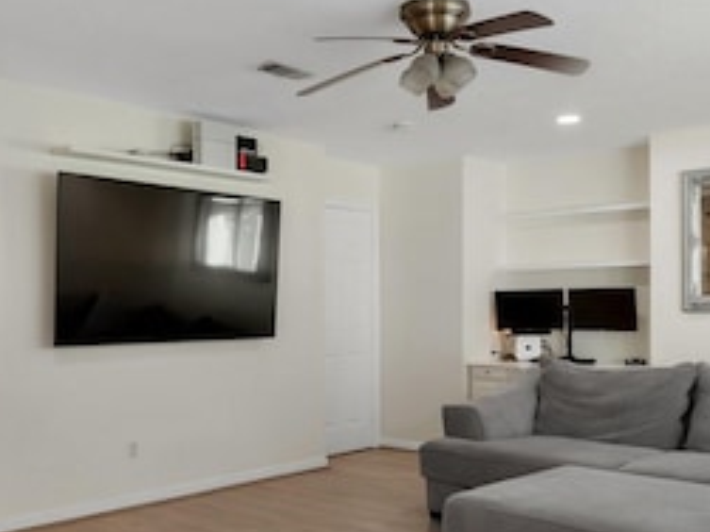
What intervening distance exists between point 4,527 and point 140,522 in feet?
2.27

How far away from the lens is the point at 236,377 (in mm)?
5476

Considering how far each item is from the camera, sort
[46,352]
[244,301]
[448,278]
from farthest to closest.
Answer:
[448,278] → [244,301] → [46,352]

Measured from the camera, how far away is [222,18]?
3.48m

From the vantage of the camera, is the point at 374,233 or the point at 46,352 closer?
the point at 46,352

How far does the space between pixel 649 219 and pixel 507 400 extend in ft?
6.66

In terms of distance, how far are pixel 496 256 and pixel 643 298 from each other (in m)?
1.25

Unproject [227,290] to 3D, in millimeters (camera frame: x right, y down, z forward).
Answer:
(-814, 171, 5259)

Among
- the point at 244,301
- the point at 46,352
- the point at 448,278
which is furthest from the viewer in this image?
the point at 448,278

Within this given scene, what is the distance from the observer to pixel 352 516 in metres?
4.55

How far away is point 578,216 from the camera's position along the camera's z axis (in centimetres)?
645

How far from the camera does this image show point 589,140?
5.96 m

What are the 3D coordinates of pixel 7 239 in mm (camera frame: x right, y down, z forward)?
(-1824, -125, 4340)

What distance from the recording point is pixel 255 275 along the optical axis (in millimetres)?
5438

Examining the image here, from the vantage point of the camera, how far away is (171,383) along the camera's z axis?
200 inches

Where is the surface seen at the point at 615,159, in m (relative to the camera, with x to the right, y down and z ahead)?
(1.93, -0.76, 6.27)

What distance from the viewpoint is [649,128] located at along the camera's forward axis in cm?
559

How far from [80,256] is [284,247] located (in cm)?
165

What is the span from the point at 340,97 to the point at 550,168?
2.50 meters

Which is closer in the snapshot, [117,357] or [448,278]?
[117,357]

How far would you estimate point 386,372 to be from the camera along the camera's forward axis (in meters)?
6.91

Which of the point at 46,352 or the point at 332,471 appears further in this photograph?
the point at 332,471

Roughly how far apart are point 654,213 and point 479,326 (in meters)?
1.62
